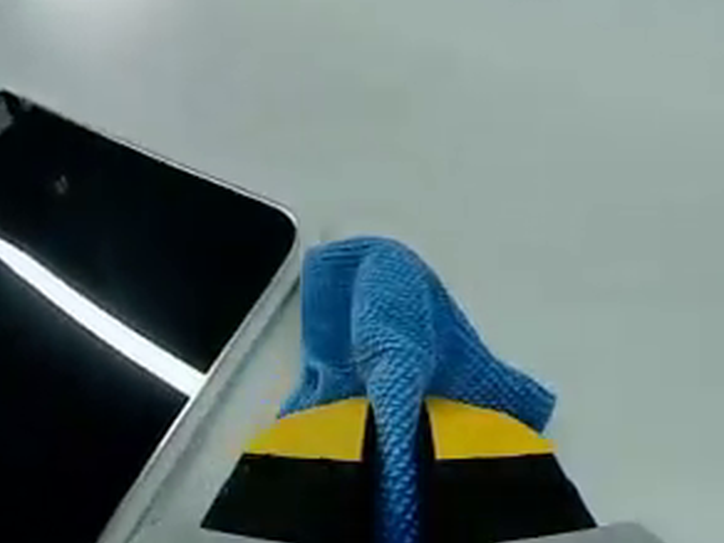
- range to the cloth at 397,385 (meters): 0.11
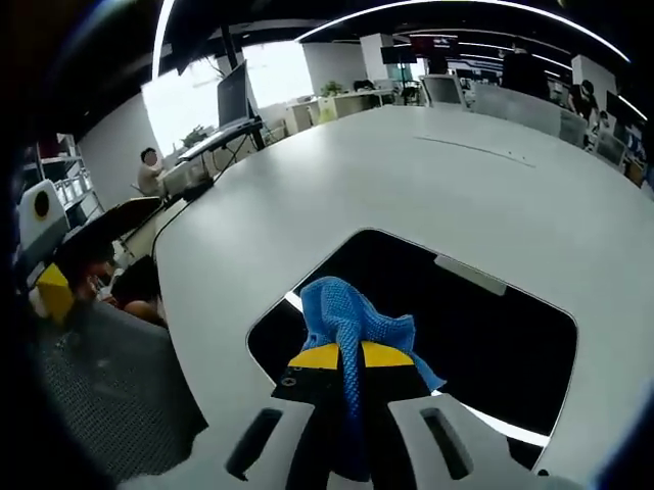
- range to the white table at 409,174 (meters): 0.30
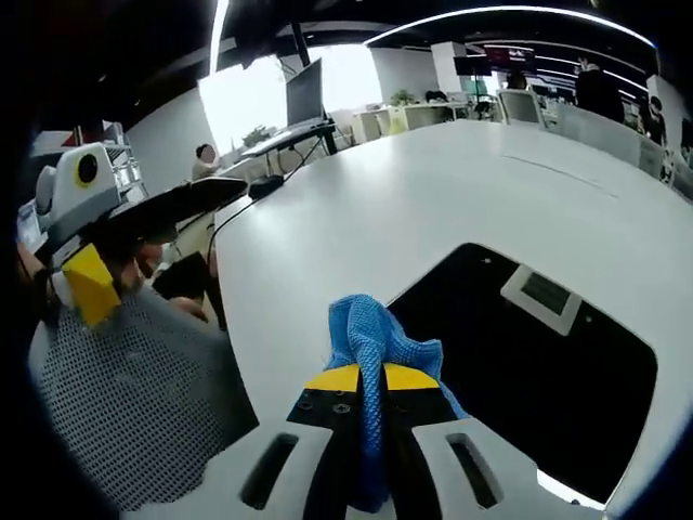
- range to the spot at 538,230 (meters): 0.19
